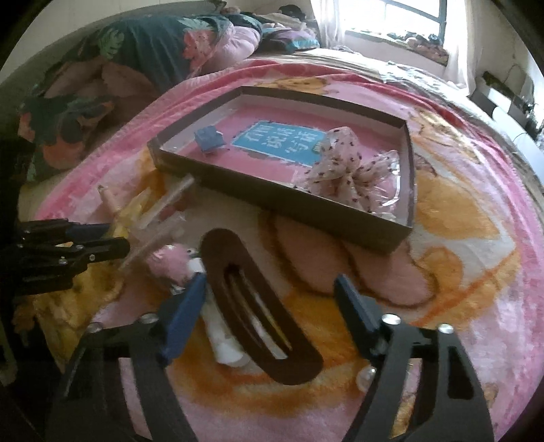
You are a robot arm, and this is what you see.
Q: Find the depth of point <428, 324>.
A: It's roughly 4.5 inches from the lens.
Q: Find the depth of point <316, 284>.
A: It's roughly 5.7 inches from the lens.
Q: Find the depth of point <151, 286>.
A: It's roughly 5.5 inches from the lens.
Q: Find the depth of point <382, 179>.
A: It's roughly 6.9 inches from the lens.
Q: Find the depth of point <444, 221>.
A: It's roughly 6.8 inches from the lens.
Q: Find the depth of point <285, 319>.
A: It's roughly 3.8 inches from the lens.
